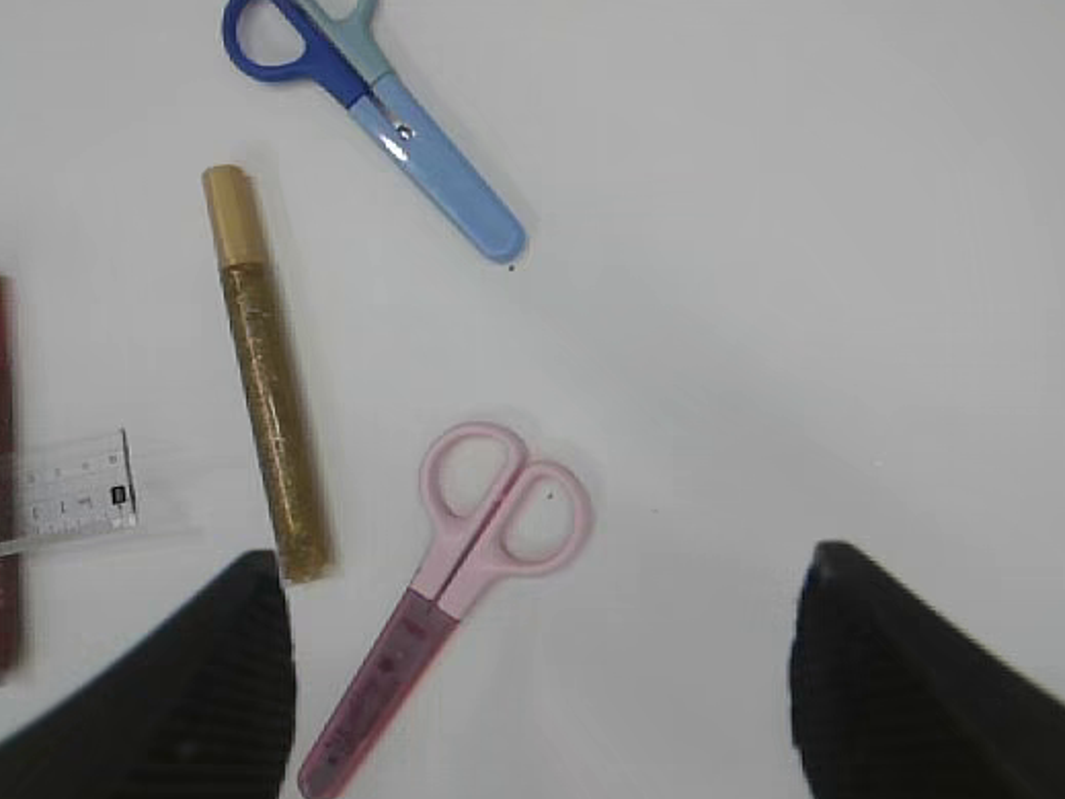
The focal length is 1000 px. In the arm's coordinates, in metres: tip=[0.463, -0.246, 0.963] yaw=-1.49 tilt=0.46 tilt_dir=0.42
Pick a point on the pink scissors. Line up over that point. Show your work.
Pink scissors: pixel (466, 557)
Spot straight below the gripper: (624, 451)
Offset right in the image ≈ -0.047 m
Offset up in the image ≈ -0.030 m
Image right, in the arm's axes = (cos(yaw), sin(yaw)) = (cos(-1.49), sin(-1.49)) = (0.081, -0.997)
Image up, in the arm's axes = (-sin(yaw), cos(yaw)) = (0.997, 0.081)
Move = offset right × image right + offset up × image up = -0.047 × (0.081, -0.997) + (-0.030) × (0.997, 0.081) = (-0.034, 0.044) m
Goal = tip + move = (0.463, -0.246) + (-0.034, 0.044) = (0.429, -0.202) m
Distance to move = √((-0.034)² + 0.044²) = 0.056 m
Lined up before moving (within 0.02 m)? 0.056 ≥ 0.02, so no
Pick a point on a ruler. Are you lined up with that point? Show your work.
Ruler: pixel (74, 489)
Spot straight below the gripper: (624, 451)
Offset right in the image ≈ -0.162 m
Offset up in the image ≈ -0.010 m
Image right, in the arm's axes = (cos(yaw), sin(yaw)) = (cos(-1.49), sin(-1.49)) = (0.081, -0.997)
Image up, in the arm's axes = (-sin(yaw), cos(yaw)) = (0.997, 0.081)
Move = offset right × image right + offset up × image up = -0.162 × (0.081, -0.997) + (-0.010) × (0.997, 0.081) = (-0.023, 0.161) m
Goal = tip + move = (0.463, -0.246) + (-0.023, 0.161) = (0.440, -0.085) m
Distance to move = √((-0.023)² + 0.161²) = 0.163 m
Lined up (within 0.02 m)? 0.163 ≥ 0.02, so no
